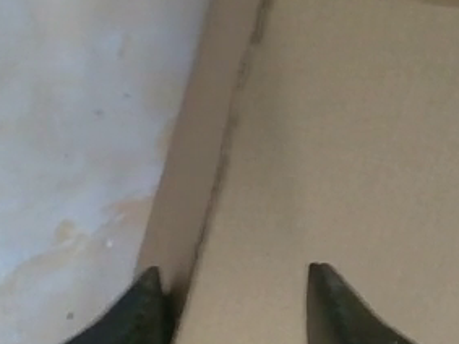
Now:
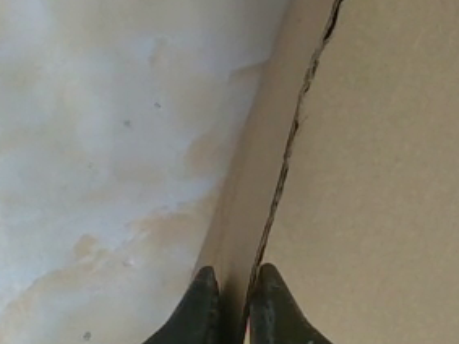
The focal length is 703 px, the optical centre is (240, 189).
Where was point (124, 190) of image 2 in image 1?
[98, 176]
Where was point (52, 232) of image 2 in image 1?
[33, 219]
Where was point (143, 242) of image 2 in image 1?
[119, 225]
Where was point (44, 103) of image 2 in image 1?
[21, 97]
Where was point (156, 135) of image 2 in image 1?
[126, 123]
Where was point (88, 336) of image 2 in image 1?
[70, 317]
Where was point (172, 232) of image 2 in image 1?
[145, 215]
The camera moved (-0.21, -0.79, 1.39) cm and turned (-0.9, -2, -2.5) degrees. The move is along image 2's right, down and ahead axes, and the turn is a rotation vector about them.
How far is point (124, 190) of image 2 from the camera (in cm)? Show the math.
In image 1: (98, 176)
Lens distortion: small
Without the rotation = (98, 176) rotated by (0.9, 2, 2.5) degrees = (124, 159)
Disparity in y = 159 − 190 = -31 px
Pixels from centre = 159 − 189 = -30 px
Depth = (focal length × move down − pixels from centre × move ahead) / disparity = (703 × (-0.79) − (-30) × 1.39) / (-31) = (-555.37 − (-41.7)) / (-31) = -513.67 / (-31) = 16.6 cm
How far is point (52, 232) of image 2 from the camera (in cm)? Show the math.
In image 1: (33, 219)
Lens distortion: small
Without the rotation = (33, 219) rotated by (0.9, 2, 2.5) degrees = (59, 199)
Disparity in y = 199 − 232 = -33 px
Pixels from centre = 199 − 189 = 10 px
Depth = (focal length × move down − pixels from centre × move ahead) / disparity = (703 × (-0.79) − 10 × 1.39) / (-33) = (-555.37 − 13.9) / (-33) = -569.27 / (-33) = 17.3 cm
